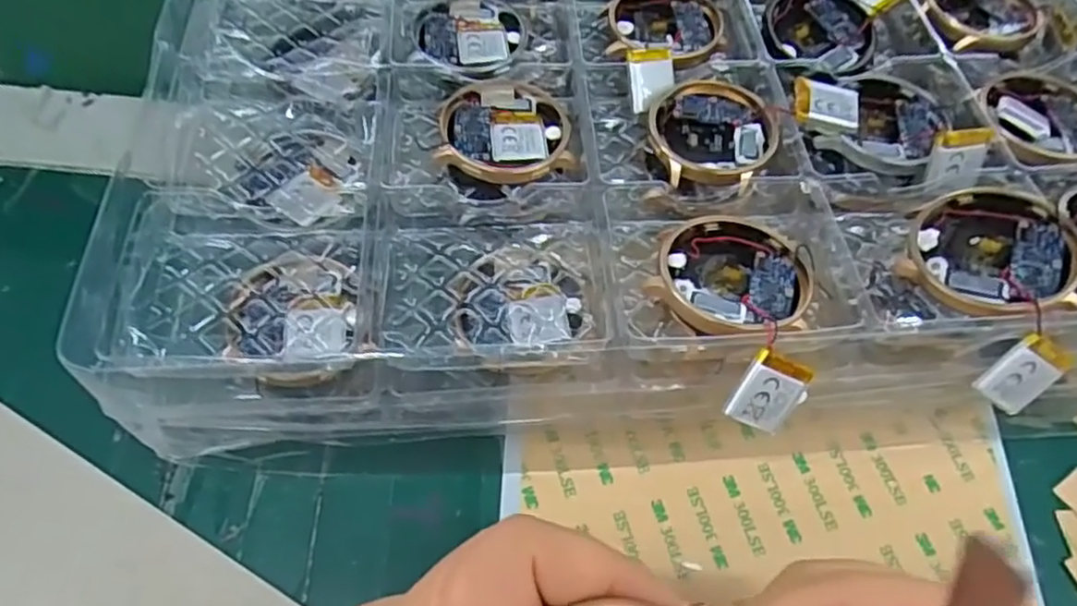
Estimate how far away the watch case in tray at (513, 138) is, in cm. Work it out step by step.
Opposite edges: (439, 132), (572, 132)
Physical size: about 4.7 cm
Size in pixels = 572 - 439 = 133 px
Focal length: about 690 px
Depth = focal length * physical size / size in pixels = 690 * 4.7 / 133 = 24.4 cm
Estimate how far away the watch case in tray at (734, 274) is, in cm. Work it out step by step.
Opposite edges: (645, 282), (814, 282)
Physical size: about 5.0 cm
Size in pixels = 814 - 645 = 169 px
Depth = focal length * physical size / size in pixels = 690 * 5.0 / 169 = 20.4 cm
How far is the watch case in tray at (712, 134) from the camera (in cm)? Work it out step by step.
Opposite edges: (647, 133), (779, 133)
Physical size: about 4.6 cm
Size in pixels = 779 - 647 = 132 px
Depth = focal length * physical size / size in pixels = 690 * 4.6 / 132 = 24.0 cm
